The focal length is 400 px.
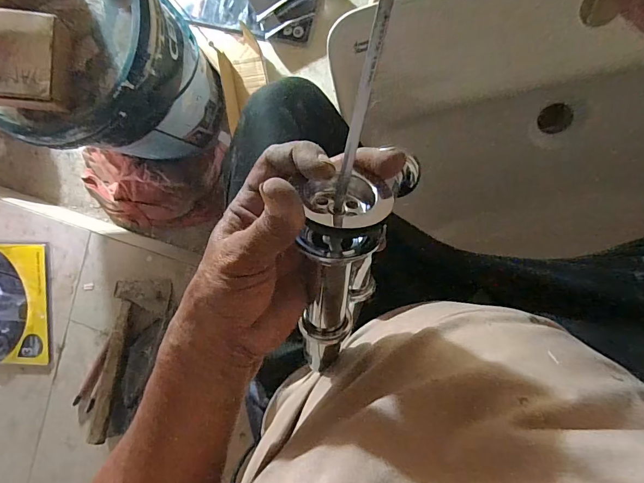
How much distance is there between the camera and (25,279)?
786 mm

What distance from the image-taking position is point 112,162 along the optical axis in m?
0.881

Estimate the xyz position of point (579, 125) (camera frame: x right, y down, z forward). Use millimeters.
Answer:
(359, -165, 598)

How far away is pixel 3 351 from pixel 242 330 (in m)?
0.877

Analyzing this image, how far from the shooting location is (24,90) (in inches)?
18.18

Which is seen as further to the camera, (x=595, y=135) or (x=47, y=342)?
(x=47, y=342)

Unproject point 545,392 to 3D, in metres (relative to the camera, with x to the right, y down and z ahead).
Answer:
(0.134, 0.092, 0.260)

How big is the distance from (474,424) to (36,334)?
90.3 centimetres

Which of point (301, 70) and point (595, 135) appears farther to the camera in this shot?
point (301, 70)

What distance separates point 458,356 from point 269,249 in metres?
0.153

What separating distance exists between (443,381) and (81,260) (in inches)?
31.08

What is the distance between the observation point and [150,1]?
509 millimetres

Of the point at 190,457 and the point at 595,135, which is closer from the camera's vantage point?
the point at 190,457

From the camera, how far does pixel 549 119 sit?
62.1 centimetres

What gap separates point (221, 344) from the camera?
0.831 ft

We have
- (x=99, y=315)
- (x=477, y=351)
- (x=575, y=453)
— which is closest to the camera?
(x=575, y=453)

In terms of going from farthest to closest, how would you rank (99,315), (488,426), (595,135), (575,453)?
1. (99,315)
2. (595,135)
3. (488,426)
4. (575,453)

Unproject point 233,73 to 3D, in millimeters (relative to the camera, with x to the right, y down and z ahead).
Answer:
(-197, -368, 847)

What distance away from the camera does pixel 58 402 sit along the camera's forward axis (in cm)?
80.2

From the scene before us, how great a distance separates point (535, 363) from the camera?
280 millimetres

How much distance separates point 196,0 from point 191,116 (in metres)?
0.331

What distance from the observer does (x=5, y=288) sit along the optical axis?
2.590ft

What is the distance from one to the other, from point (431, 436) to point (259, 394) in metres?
0.250
